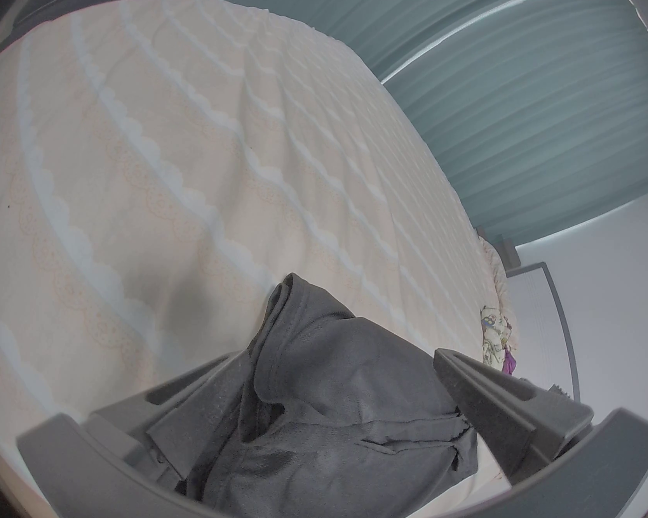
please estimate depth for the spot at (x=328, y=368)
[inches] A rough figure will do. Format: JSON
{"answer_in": 6}
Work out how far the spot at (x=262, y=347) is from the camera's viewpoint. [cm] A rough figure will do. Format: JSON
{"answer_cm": 12}
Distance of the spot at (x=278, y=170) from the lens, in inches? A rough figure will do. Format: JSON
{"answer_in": 7}
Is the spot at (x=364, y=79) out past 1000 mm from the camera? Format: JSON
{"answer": false}
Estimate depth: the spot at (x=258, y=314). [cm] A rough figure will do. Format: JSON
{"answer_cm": 14}
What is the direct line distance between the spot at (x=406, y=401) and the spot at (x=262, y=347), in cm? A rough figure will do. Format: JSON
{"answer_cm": 18}
